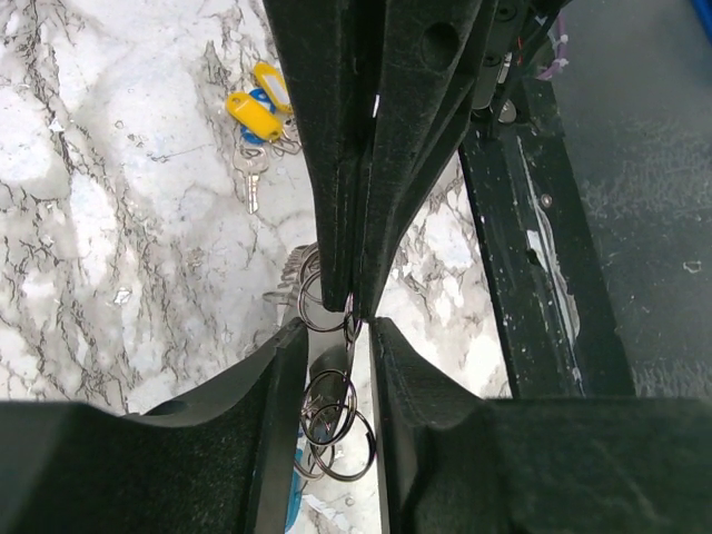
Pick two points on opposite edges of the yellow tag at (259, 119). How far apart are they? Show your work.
Real size ~ 4.9 cm
Opposite edges: (229, 95), (279, 136)
Size in pixels = sqrt((279 - 229)**2 + (136 - 95)**2) = 65 px
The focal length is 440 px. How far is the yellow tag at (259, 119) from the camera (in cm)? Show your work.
Distance = focal length * real size / size in pixels = 440 * 4.9 / 65 = 33.2 cm
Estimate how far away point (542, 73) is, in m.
0.46
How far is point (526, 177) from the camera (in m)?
0.41
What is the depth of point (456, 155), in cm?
39.3
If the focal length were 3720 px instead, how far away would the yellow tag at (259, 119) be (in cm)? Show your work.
Distance = focal length * real size / size in pixels = 3720 * 4.9 / 65 = 280.4 cm
